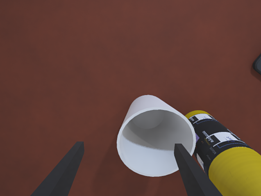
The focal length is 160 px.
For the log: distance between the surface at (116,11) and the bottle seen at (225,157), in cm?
roughly 23.1 cm
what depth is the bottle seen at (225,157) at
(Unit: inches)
The camera is 6.6 in from the bottle seen at (225,157).
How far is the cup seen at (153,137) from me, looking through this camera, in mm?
Approximately 262 mm.
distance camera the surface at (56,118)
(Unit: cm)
Its depth is about 28.2 cm.
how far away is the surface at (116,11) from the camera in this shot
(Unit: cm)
Roughly 23.5 cm.
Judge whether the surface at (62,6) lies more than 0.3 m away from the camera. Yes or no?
no
